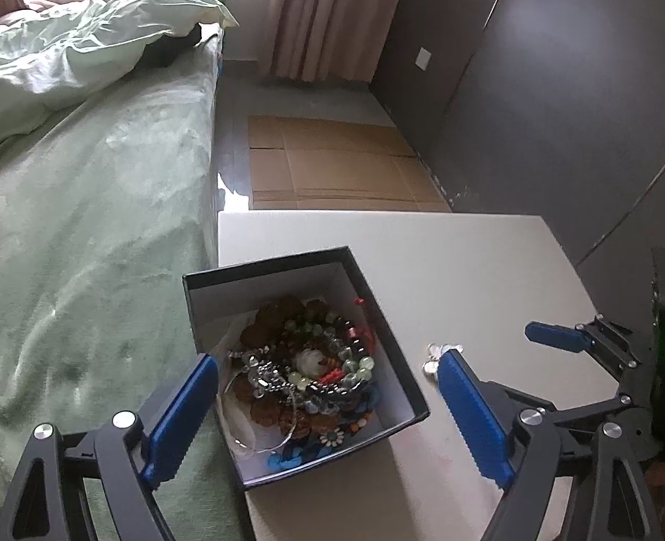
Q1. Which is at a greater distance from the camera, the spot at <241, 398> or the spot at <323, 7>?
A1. spot at <323, 7>

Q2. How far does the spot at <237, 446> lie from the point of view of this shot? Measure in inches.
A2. 6.3

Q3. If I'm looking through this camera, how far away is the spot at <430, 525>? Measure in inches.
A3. 6.3

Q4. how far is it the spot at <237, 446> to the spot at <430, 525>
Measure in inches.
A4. 5.6

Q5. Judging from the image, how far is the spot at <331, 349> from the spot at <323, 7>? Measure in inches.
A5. 58.5

